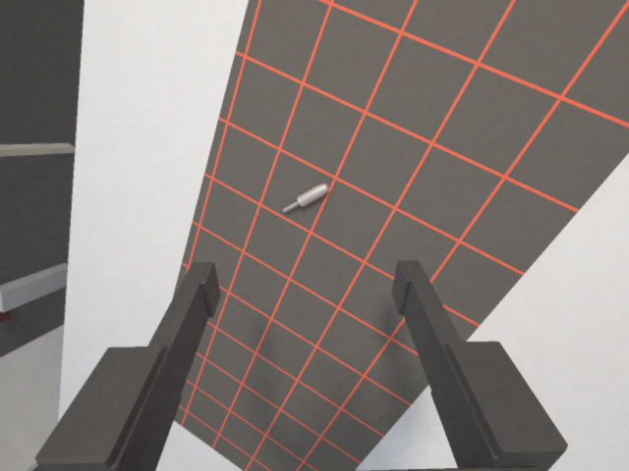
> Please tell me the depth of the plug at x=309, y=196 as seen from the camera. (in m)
around 0.240m
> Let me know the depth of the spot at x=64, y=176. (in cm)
around 158.3cm
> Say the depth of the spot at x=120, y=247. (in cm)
around 34.7cm
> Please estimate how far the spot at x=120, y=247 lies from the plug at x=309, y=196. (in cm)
around 24.6cm
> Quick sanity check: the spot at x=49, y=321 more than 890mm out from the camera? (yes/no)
yes
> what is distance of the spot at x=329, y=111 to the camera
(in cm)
around 22.5cm
